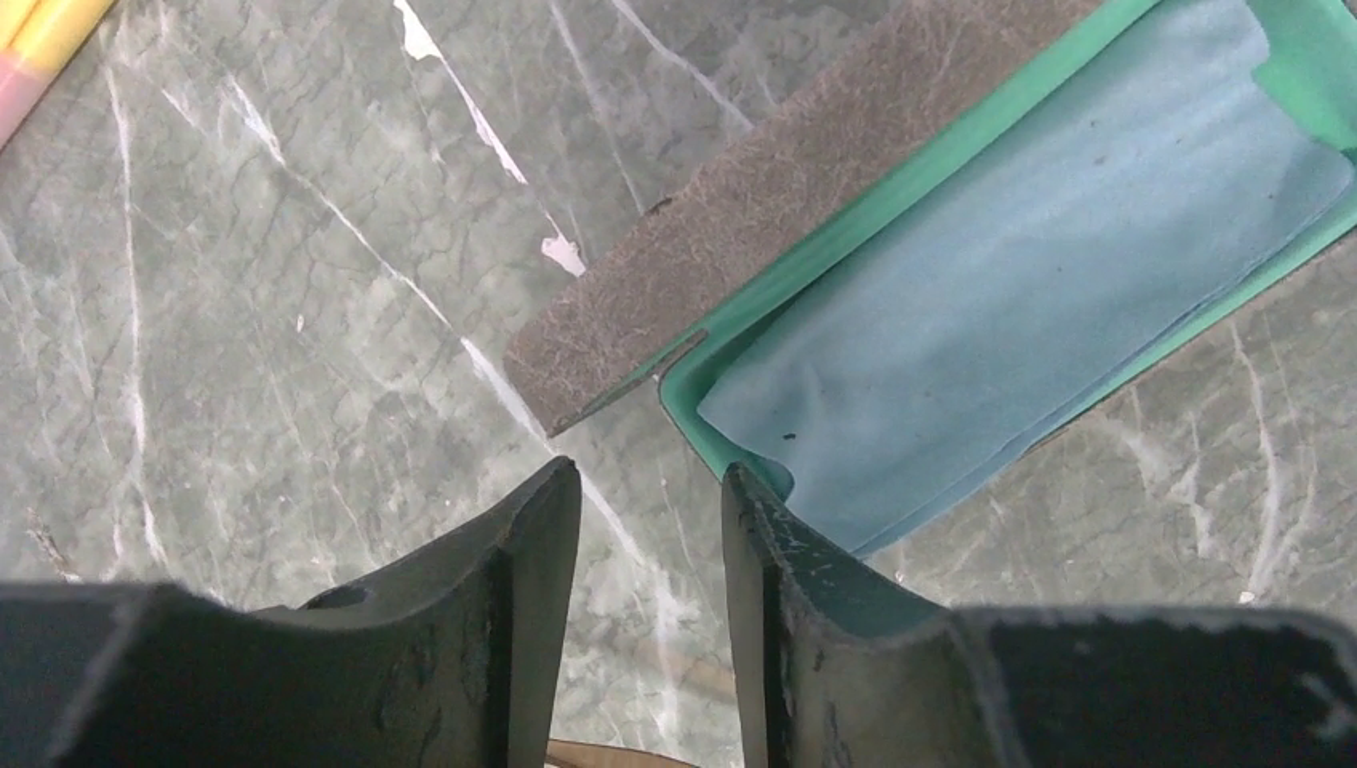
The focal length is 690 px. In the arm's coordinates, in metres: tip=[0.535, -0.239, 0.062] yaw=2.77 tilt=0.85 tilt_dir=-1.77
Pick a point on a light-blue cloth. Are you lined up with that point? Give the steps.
Light-blue cloth: at (935, 356)
Spot straight below the gripper: (685, 443)
Gap right in the image: about 0.063 m
Gap up in the image: about 0.025 m
Image right, in the arm's axes = (cos(yaw), sin(yaw)) = (cos(2.77), sin(2.77)) = (-0.932, 0.363)
Image up, in the arm's axes = (-sin(yaw), cos(yaw)) = (-0.363, -0.932)
Move = gap right * image right + gap up * image up = 0.063 * (-0.932, 0.363) + 0.025 * (-0.363, -0.932) = (-0.068, 0.000) m
New position = tip + move = (0.535, -0.239) + (-0.068, 0.000) = (0.467, -0.239) m
Length of the move = sqrt((-0.068)^2 + 0.000^2) = 0.068 m
Lined up (within 0.02 m)? 0.068 >= 0.02, so no
